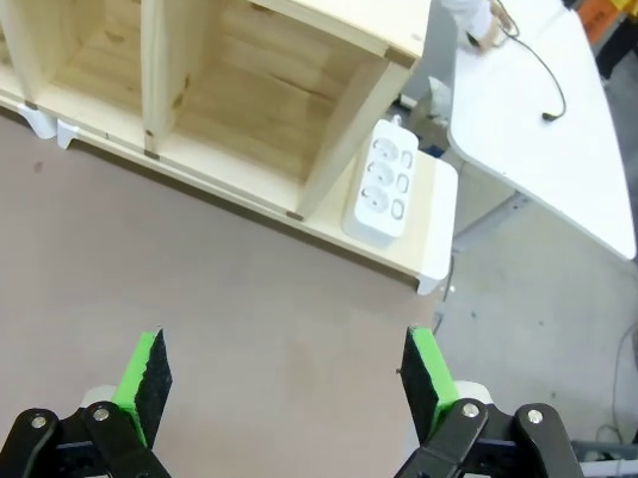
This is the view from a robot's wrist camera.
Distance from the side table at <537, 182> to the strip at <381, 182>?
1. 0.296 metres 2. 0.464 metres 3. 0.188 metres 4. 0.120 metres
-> 2
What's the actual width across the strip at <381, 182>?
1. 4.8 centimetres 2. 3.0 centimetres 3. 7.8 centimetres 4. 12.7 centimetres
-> 3
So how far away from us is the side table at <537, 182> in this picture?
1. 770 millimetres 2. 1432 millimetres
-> 1
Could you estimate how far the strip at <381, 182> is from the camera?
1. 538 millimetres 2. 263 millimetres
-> 1
